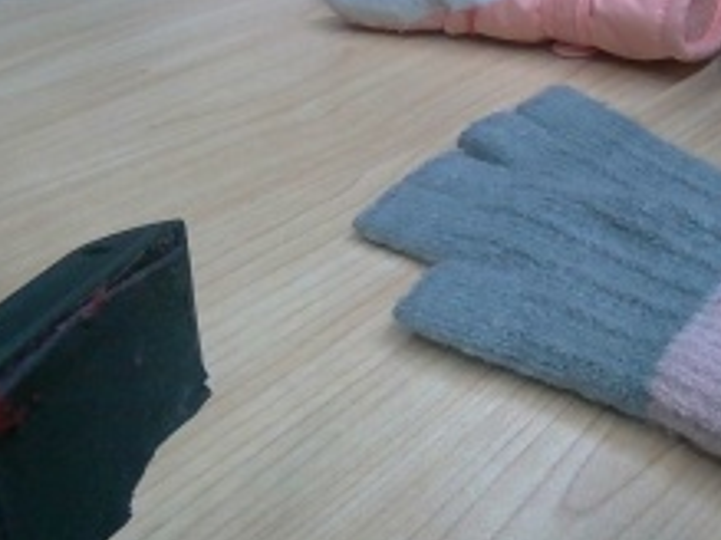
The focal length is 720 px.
**Question:** Estimate the camera's range to pixel [719, 126].
**Answer:** That's 24.0 cm.

**Question:** Which is at less depth: pixel [192, 475] or pixel [597, 47]?
**Answer:** Pixel [192, 475].

**Question:** So how far away from us is pixel [189, 153] in this picture?
**Answer:** Roughly 27.7 cm.

**Question:** the depth at pixel [630, 70]?
**Answer:** Estimated at 28.2 cm.

**Question:** What's the distance from my viewpoint to pixel [297, 74]?
**Answer:** Looks like 32.2 cm.

